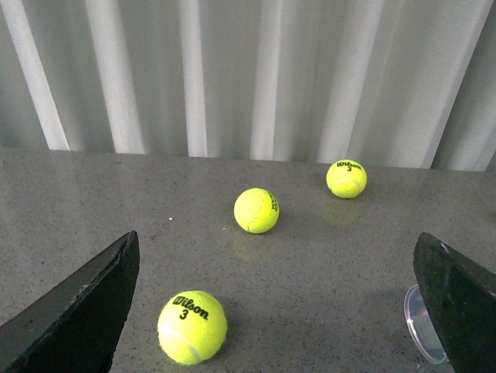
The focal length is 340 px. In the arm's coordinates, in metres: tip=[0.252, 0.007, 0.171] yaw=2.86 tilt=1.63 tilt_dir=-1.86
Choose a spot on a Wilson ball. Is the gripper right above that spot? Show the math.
Wilson ball: at (191, 327)
Where the gripper would land: below the image
Offset right in the image ≈ -0.051 m
Offset up in the image ≈ 0.135 m
Image right, in the arm's axes = (cos(yaw), sin(yaw)) = (cos(2.86), sin(2.86)) = (-0.961, 0.278)
Image up, in the arm's axes = (-sin(yaw), cos(yaw)) = (-0.278, -0.961)
Move = offset right × image right + offset up × image up = -0.051 × (-0.961, 0.278) + 0.135 × (-0.278, -0.961) = (0.011, -0.144) m
Target = tip + move = (0.252, 0.007) + (0.011, -0.144) = (0.263, -0.137) m
Length of the move = √(0.011² + (-0.144)²) = 0.144 m
Lined up (within 0.02 m)? 0.144 ≥ 0.02, so no
